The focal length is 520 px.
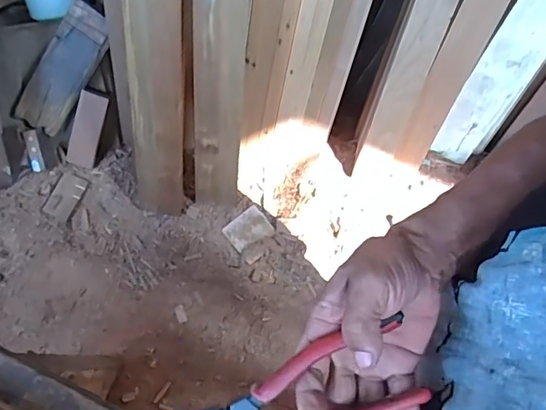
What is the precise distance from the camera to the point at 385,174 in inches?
59.19

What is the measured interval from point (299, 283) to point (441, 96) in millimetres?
614

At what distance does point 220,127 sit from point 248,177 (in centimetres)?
20.3

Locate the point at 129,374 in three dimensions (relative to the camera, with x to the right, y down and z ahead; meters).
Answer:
(-0.364, 0.427, 1.305)

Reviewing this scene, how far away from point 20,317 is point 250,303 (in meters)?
0.601

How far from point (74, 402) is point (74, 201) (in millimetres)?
810

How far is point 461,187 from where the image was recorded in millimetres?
443

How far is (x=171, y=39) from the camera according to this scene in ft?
3.694

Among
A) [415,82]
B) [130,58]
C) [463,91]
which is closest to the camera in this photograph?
[130,58]

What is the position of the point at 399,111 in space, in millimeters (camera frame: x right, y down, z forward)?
(325, -242, 1353)

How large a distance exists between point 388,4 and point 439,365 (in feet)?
4.101

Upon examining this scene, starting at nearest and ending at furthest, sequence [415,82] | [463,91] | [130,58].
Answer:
[130,58] → [415,82] → [463,91]

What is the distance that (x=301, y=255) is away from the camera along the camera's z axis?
1431 mm

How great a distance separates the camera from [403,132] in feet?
4.629

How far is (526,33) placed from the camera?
1.269 metres

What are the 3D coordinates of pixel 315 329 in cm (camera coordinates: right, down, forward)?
(3.1, 9.3, 39.2)

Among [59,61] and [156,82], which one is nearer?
[156,82]

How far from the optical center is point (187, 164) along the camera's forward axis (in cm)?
156.0

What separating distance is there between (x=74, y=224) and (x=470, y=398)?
4.163ft

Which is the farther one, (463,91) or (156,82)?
(463,91)

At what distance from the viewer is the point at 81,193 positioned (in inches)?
57.31

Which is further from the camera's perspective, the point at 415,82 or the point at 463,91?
the point at 463,91

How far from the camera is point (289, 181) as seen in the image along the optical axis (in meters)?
1.511
